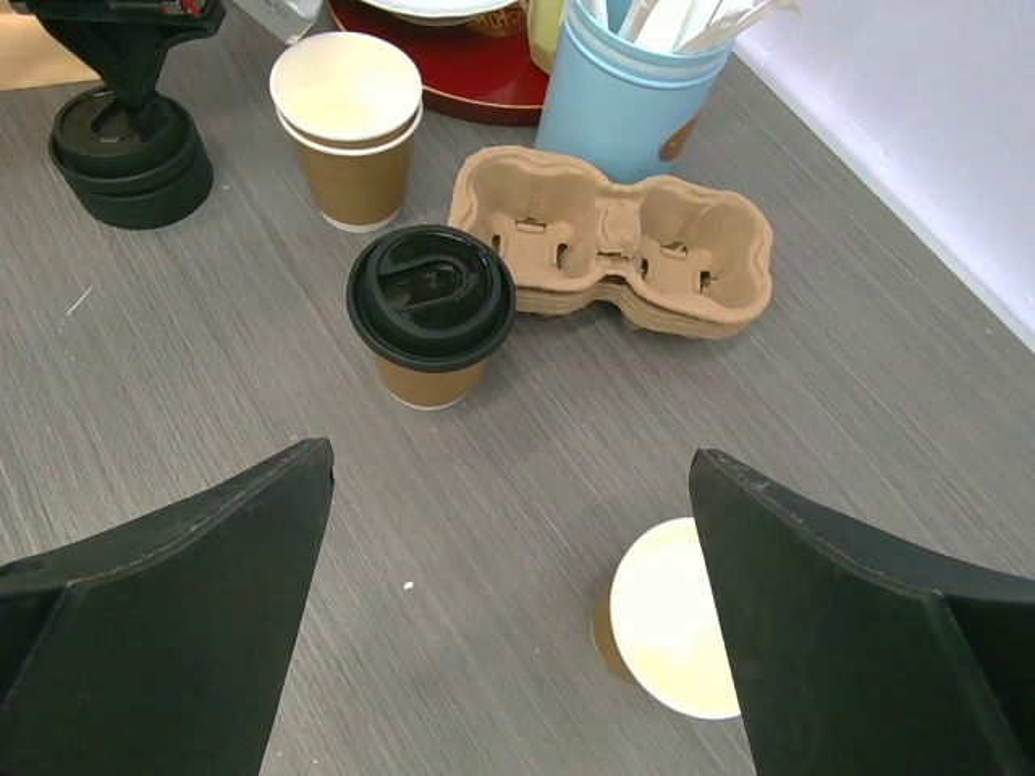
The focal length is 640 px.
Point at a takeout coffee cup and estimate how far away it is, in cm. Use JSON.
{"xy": [343, 88], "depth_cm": 37.4}
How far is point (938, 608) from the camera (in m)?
0.06
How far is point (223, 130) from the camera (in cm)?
48.1
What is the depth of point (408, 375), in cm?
34.5
